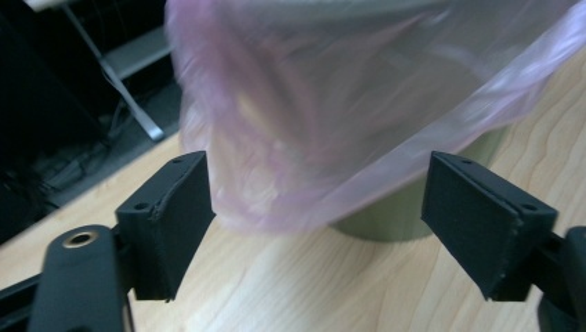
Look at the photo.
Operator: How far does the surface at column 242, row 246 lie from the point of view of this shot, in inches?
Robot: 10.5 inches
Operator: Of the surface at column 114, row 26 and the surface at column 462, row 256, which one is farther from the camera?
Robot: the surface at column 114, row 26
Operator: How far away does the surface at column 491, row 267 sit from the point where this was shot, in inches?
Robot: 2.8 inches
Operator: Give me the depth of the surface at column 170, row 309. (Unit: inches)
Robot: 9.5 inches
